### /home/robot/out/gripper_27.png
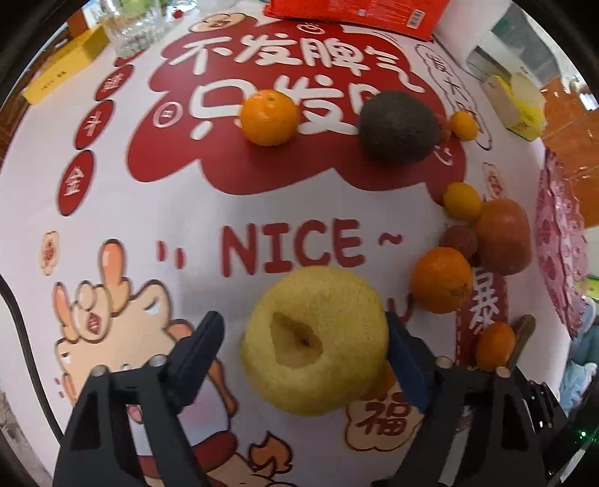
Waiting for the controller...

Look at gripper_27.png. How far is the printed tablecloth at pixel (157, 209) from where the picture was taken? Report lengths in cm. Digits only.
13.4
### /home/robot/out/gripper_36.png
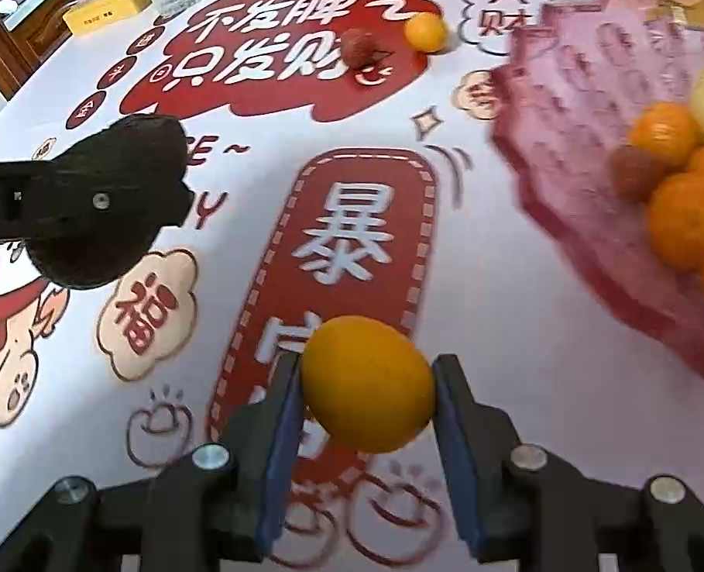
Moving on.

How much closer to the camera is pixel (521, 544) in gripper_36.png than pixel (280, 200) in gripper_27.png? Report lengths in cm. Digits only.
8.3
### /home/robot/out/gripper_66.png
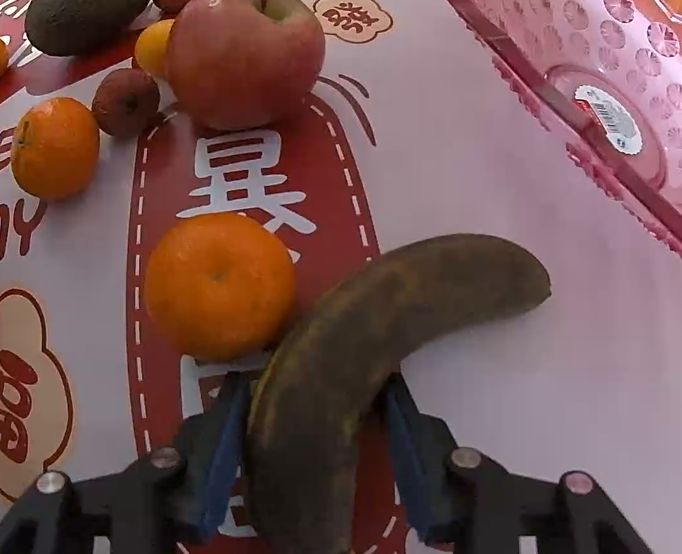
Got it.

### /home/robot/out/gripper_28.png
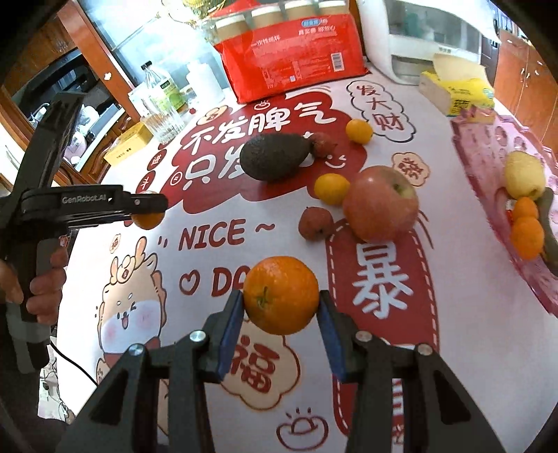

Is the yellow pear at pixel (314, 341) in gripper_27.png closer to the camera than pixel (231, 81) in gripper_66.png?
yep
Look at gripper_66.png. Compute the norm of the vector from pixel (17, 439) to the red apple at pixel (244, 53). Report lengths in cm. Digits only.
17.3
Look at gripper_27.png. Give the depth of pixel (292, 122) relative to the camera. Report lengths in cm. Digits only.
13.1
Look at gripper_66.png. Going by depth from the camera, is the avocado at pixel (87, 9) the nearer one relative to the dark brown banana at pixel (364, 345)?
nope
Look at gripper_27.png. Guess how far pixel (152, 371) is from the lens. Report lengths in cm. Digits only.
6.2
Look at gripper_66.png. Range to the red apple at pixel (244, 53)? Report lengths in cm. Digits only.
11.8
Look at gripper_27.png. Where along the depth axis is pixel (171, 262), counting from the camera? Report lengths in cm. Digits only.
13.1
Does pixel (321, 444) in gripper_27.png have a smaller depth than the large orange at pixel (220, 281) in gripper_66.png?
nope
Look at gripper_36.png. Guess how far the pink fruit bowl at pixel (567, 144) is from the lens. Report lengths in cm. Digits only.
21.0
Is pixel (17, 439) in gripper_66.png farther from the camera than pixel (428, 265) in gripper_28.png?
nope
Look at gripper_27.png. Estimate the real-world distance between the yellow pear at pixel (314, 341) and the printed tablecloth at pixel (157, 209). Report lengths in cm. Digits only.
13.1
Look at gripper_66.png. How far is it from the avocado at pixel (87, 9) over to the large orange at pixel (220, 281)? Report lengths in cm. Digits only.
18.9
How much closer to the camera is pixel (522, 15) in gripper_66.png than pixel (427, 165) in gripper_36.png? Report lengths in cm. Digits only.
9.1
